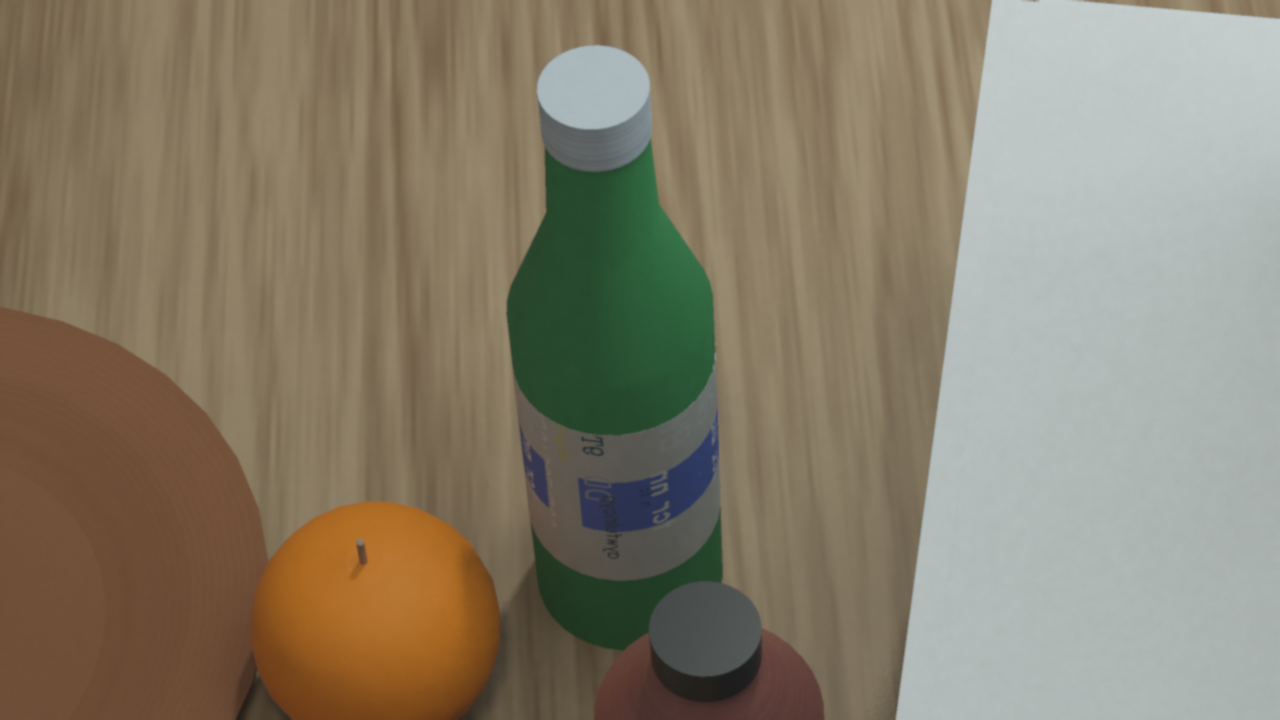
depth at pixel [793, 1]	1202 millimeters.
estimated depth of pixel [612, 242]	896 millimeters.
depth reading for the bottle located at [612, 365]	920 millimeters.
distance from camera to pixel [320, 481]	1078 millimeters.
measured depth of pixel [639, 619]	1019 millimeters.
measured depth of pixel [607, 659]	1031 millimeters.
